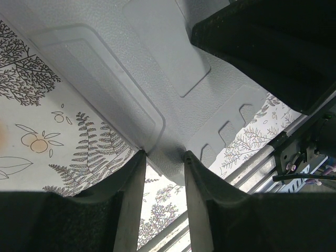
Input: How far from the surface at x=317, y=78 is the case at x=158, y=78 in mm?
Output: ~82 mm
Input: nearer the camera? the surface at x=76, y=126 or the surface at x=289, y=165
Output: the surface at x=76, y=126
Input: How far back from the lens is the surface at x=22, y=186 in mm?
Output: ~148 mm
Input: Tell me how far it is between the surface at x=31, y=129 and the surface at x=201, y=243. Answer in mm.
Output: ~134 mm
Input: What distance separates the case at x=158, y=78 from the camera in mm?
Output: ~124 mm
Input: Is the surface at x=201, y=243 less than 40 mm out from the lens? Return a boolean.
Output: false
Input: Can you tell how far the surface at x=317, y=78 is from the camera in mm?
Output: ~94 mm
